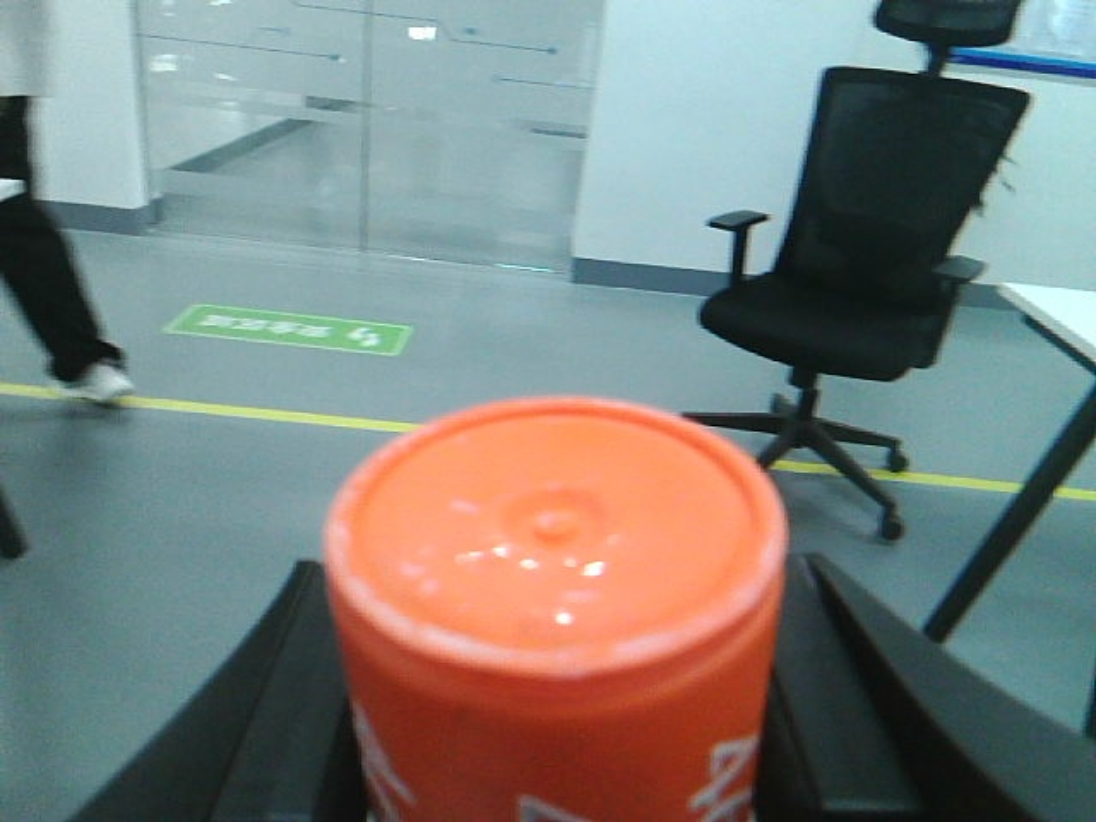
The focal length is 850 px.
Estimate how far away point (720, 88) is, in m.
3.148
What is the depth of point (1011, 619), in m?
1.749
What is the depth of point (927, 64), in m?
2.041
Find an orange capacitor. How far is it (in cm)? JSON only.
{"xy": [557, 598], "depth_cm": 7.4}
